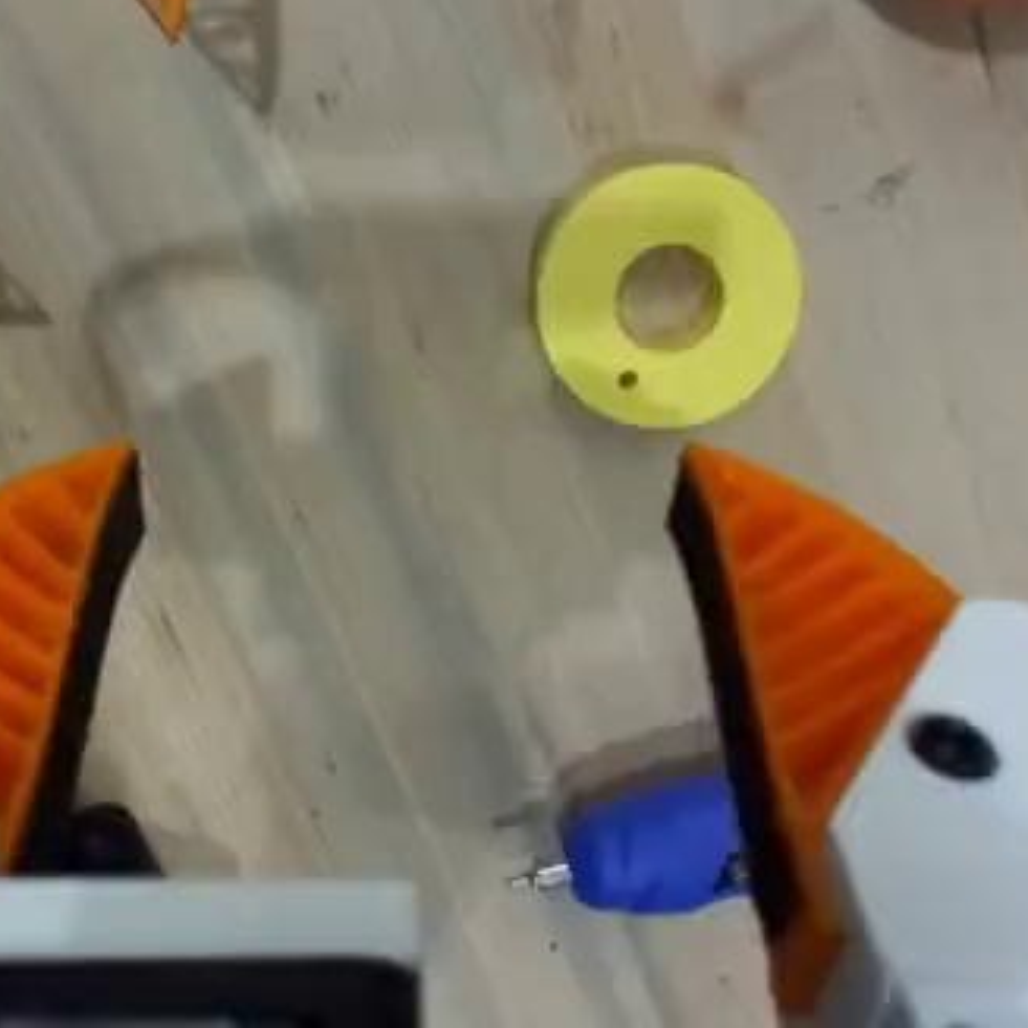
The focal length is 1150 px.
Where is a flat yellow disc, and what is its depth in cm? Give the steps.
Position in the image: (668, 293)
Opposite edges: (536, 295), (800, 295)
Span in the image = 800 - 536 = 264 px
True span ~ 8.9 cm
Depth = focal length * true span / span in the image = 1150 * 8.9 / 264 = 38.8 cm
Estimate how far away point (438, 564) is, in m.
0.418
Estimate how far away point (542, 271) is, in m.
0.382
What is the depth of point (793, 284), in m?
0.384
